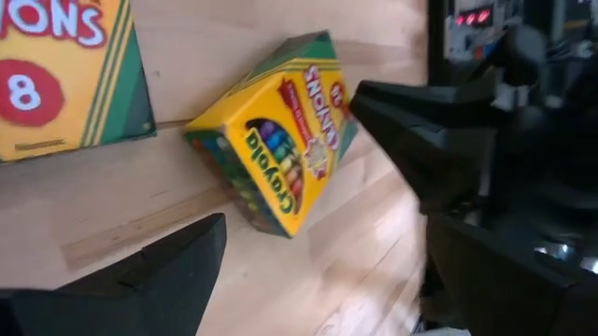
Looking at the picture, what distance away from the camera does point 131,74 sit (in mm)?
106

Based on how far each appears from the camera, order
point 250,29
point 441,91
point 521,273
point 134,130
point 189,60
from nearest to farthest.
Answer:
point 521,273 < point 134,130 < point 189,60 < point 250,29 < point 441,91

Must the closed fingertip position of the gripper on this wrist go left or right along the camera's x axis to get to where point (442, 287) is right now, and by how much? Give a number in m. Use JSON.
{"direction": "right", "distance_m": 0.056}

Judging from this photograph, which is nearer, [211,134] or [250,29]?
[211,134]

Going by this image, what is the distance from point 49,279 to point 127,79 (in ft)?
0.24

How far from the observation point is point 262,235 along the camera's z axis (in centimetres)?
18.2

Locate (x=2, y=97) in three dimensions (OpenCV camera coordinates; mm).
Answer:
(-80, -20, 81)

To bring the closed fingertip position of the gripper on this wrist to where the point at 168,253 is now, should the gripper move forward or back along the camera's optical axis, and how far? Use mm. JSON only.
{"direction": "back", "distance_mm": 38}

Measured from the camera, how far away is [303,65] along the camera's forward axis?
0.16 metres

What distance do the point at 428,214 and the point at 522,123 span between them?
7.0 cm

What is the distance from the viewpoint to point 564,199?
147 mm

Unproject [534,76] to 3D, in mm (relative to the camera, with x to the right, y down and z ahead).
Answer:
(145, -59, 185)

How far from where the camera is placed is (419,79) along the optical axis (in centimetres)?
39.0

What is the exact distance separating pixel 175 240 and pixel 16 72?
64mm

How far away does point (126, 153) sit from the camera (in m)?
0.12

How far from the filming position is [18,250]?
94 mm

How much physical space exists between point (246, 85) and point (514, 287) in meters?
0.12

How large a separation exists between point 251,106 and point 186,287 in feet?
0.26

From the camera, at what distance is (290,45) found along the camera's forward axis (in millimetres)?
173

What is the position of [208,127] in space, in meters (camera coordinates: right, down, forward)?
(-0.038, -0.018, 0.123)

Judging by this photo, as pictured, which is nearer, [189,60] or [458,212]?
[189,60]

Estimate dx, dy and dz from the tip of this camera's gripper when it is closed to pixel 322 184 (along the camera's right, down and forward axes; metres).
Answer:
(0.003, -0.011, 0.072)

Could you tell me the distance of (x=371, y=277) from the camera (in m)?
0.32

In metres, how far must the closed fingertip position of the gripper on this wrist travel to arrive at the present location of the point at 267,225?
0.06

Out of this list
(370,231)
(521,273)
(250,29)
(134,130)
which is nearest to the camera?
(521,273)

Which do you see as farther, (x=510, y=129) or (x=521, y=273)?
(x=510, y=129)

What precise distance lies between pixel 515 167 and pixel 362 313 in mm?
217
